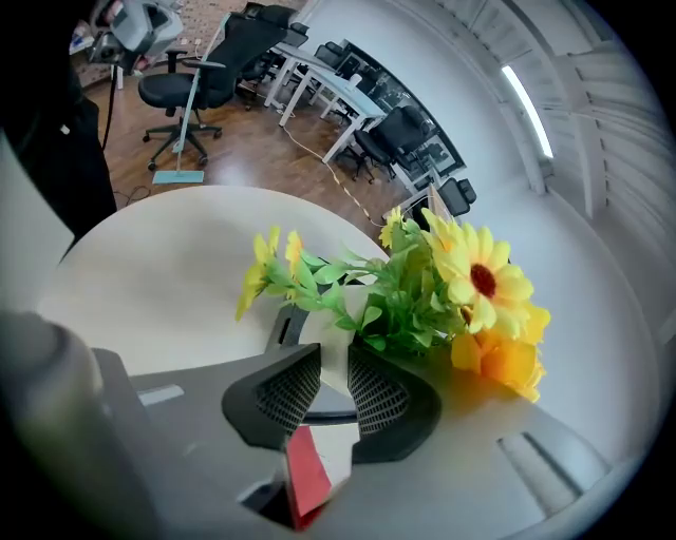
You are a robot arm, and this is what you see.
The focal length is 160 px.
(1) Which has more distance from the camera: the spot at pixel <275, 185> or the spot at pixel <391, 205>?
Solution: The spot at pixel <391, 205>
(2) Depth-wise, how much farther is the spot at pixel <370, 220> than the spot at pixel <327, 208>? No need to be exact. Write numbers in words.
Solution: Thirty-eight centimetres
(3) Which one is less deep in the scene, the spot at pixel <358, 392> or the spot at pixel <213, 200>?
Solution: The spot at pixel <358, 392>
